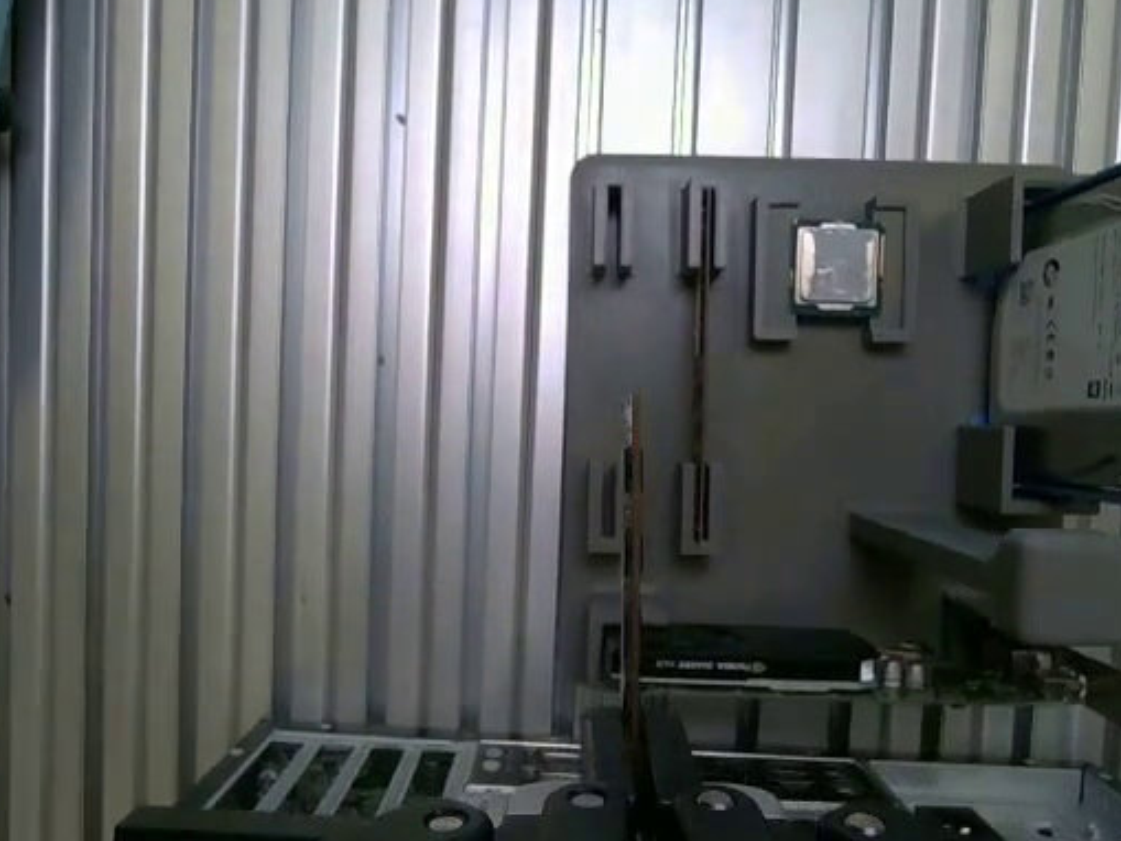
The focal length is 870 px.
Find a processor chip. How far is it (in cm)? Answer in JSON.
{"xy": [835, 254], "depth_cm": 33.8}
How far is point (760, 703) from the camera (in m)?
0.367
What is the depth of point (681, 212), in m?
0.345
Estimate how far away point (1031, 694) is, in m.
0.285
